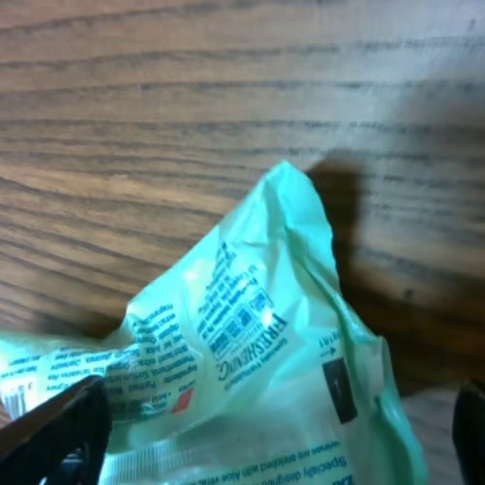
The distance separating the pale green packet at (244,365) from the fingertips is 18 millimeters.
